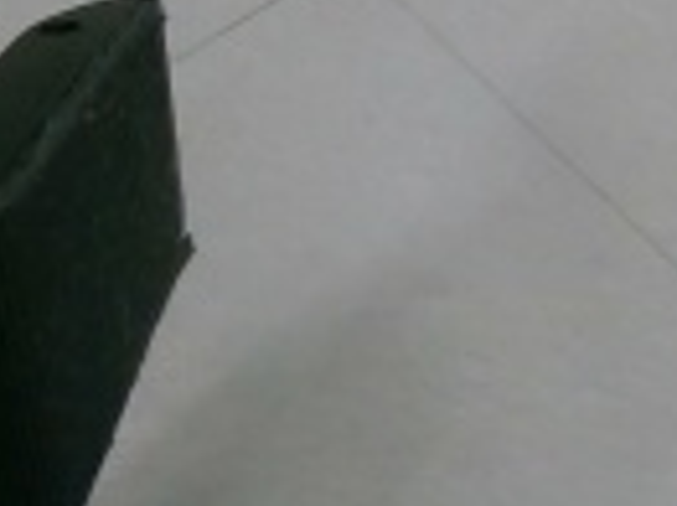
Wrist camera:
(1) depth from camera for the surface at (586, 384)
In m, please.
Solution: 0.140m
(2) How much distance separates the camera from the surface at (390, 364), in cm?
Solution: 14.1cm
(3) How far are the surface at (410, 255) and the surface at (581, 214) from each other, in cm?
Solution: 2.4cm
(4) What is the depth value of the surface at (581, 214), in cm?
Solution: 15.0cm
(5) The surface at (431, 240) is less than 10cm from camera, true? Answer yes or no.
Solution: no
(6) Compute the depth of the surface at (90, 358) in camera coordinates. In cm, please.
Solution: 9.4cm
